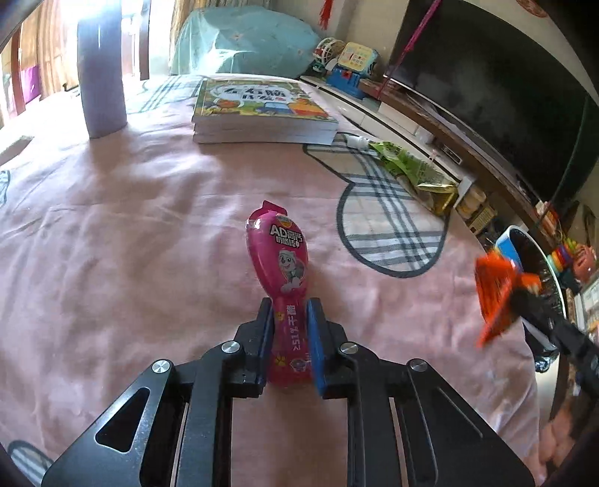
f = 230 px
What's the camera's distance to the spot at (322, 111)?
24.7 centimeters
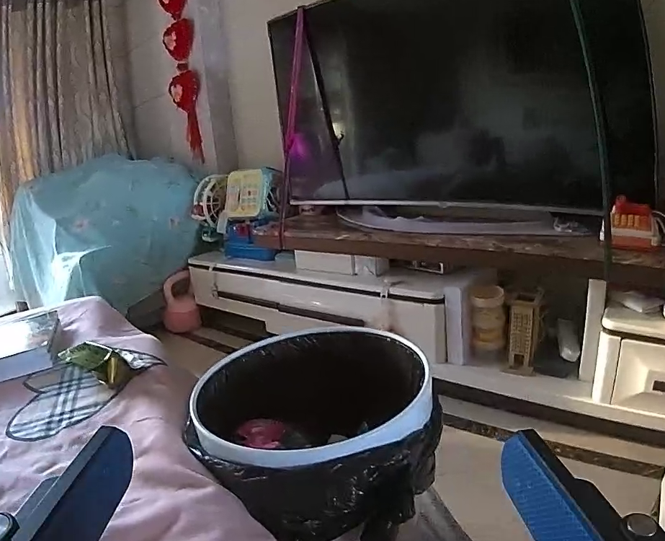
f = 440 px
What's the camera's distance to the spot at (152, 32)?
214.5 centimeters
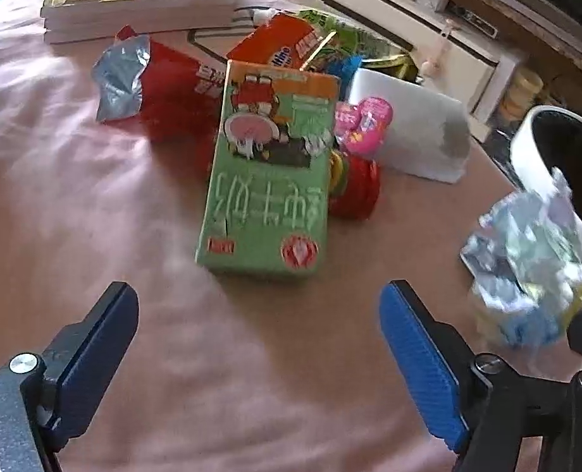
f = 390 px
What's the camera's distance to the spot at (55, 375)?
6.9 centimeters
